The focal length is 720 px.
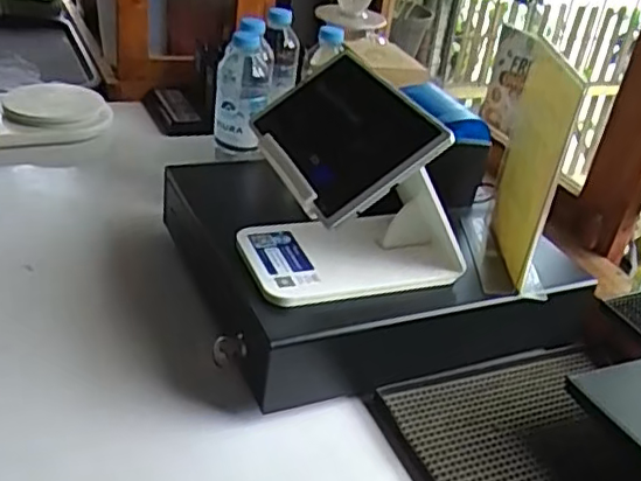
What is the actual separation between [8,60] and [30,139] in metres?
0.357

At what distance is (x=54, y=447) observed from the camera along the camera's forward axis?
612 millimetres

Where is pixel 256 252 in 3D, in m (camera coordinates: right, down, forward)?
(-0.062, 0.012, 0.691)

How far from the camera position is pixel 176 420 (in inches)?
25.20

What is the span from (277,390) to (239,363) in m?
0.064

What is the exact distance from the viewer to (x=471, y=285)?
71.7 centimetres

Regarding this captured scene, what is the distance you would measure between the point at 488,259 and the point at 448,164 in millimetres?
168

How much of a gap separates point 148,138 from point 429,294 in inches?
24.47

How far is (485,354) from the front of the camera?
0.730m

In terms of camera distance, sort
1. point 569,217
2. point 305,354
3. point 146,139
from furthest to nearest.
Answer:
1. point 146,139
2. point 569,217
3. point 305,354

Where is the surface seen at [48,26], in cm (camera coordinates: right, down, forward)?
(-55.4, -43.7, 147.9)

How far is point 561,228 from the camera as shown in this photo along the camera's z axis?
3.066 feet

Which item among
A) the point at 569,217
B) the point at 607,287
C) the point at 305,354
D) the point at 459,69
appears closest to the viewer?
the point at 305,354

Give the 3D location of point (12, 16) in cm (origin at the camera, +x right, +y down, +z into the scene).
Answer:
(-62.9, -45.6, 148.3)

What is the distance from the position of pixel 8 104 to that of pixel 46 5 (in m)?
0.548

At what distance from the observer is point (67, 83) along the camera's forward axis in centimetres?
118.7

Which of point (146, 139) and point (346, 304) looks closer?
point (346, 304)

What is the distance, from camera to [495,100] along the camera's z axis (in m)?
1.191

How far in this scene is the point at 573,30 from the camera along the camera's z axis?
8.508 feet

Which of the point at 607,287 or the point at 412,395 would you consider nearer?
the point at 412,395

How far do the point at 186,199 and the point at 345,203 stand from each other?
12.55 inches

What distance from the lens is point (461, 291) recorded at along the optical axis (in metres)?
0.701
